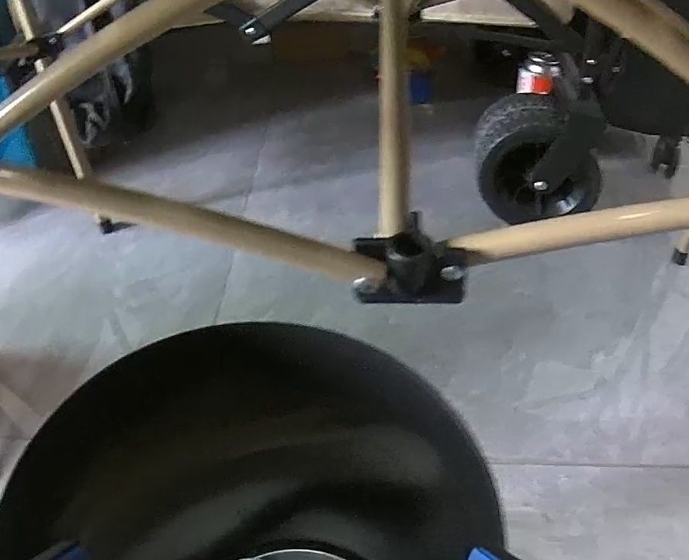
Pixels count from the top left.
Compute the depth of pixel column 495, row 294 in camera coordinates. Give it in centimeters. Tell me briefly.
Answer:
Close to 67.4 cm.
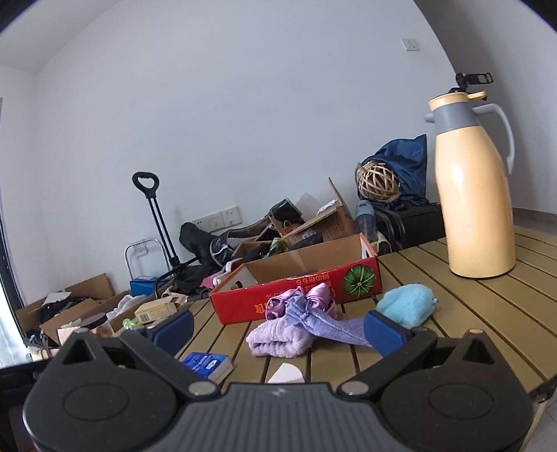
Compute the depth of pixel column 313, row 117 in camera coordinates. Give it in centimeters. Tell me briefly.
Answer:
Close to 117.7 cm.
